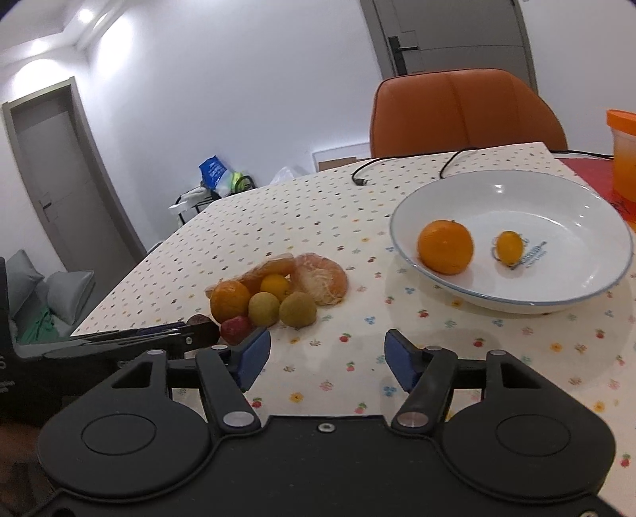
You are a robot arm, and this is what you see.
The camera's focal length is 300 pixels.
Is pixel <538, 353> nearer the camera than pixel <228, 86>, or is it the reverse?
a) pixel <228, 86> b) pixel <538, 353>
b
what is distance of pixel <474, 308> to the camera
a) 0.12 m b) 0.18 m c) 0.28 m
b
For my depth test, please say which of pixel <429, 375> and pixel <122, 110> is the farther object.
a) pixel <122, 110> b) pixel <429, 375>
a
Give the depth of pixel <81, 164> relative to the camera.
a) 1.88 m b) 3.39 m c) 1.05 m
a
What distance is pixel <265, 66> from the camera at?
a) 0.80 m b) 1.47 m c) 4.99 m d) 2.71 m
b
